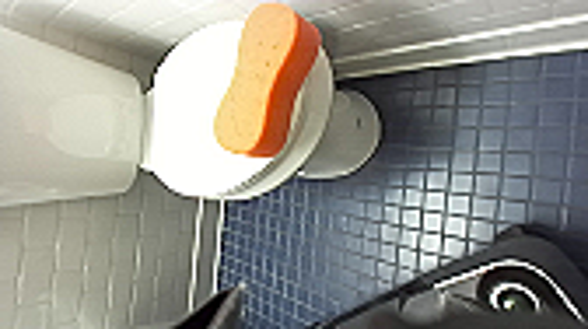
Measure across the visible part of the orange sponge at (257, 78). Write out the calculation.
Actual size ~ 9.8 cm
Opposite edges: (235, 71), (295, 92)
Size in pixels = sqrt((295 - 235)**2 + (92 - 71)**2) = 64 px
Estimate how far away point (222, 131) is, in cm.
48.9
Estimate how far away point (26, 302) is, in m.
0.815
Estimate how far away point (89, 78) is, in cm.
73.7
